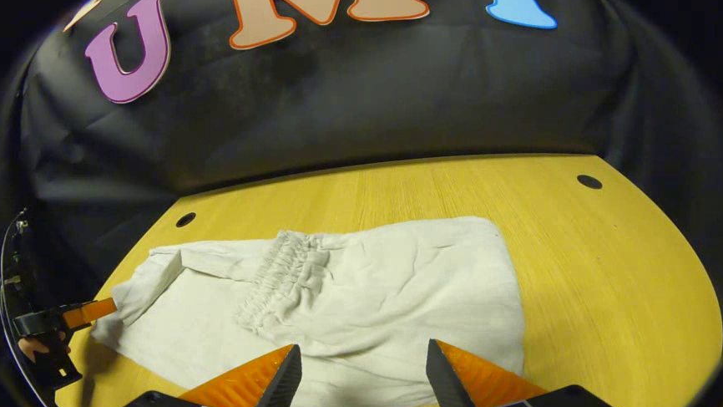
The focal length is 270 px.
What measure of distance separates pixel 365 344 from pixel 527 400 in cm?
15.6

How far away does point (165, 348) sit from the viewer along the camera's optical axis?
0.746 ft

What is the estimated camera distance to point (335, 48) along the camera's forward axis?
42.6cm

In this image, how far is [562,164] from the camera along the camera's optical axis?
485 millimetres

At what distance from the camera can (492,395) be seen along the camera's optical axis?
0.068 m

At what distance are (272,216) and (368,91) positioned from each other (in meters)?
0.331

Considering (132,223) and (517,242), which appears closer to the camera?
(517,242)

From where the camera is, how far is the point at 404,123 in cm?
51.7

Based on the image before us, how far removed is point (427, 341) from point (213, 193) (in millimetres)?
723

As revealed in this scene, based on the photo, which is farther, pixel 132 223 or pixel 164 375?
pixel 132 223

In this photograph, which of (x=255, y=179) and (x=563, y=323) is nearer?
(x=563, y=323)

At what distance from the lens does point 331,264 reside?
1.018 feet

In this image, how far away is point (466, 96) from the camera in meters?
0.464

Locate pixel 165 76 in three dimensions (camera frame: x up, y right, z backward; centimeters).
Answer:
(31.4, -38.9, -37.4)

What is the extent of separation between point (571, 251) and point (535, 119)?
1.166 feet

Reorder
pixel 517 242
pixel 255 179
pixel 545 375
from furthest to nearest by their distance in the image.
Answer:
pixel 255 179, pixel 517 242, pixel 545 375

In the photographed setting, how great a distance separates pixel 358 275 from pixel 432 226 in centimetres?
11.1

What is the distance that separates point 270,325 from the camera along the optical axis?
0.720ft

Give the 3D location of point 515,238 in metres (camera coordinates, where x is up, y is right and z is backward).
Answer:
(-0.048, 0.212, -0.321)

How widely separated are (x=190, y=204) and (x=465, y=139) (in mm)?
754

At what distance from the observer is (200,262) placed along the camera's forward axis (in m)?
0.367

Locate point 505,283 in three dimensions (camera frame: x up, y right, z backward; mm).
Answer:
(-84, 142, -223)

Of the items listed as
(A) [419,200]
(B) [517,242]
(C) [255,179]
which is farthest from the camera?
(C) [255,179]
